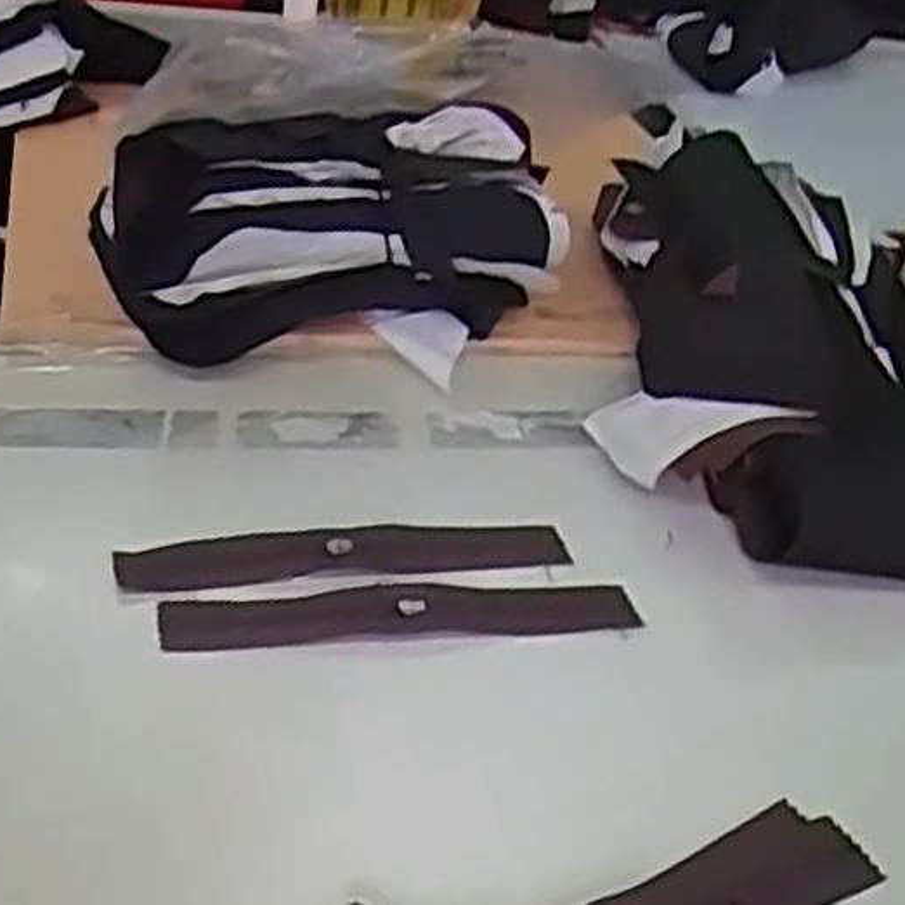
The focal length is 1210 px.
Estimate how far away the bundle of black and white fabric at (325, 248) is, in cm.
62.5
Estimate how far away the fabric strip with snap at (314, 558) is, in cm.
49.1
